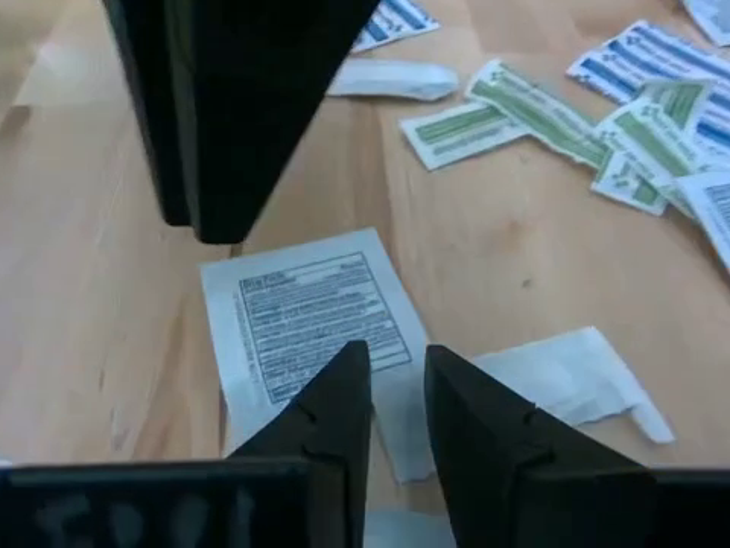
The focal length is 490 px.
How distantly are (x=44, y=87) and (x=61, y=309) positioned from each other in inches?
3.99

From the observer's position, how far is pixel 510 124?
168mm

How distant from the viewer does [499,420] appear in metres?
0.07

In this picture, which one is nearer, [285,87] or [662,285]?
[285,87]

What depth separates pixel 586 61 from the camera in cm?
19.1

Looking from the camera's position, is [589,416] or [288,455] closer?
[288,455]

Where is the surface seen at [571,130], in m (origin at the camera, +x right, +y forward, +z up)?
(0.069, 0.167, 0.048)

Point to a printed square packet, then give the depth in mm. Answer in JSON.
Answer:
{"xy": [307, 311], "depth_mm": 127}

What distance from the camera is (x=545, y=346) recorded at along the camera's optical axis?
122mm

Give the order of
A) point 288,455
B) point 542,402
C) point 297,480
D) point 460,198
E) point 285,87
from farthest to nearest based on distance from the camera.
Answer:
1. point 460,198
2. point 542,402
3. point 285,87
4. point 288,455
5. point 297,480

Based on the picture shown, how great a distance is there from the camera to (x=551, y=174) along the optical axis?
0.513 feet

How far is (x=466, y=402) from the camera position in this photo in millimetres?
77

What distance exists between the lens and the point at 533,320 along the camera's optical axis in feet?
0.41

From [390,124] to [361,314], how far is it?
0.247 feet

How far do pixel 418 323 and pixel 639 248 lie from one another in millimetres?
69

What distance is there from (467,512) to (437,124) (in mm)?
126

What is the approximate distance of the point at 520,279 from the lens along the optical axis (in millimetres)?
133

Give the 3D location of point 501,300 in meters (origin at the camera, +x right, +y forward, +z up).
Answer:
(0.036, 0.129, -0.007)
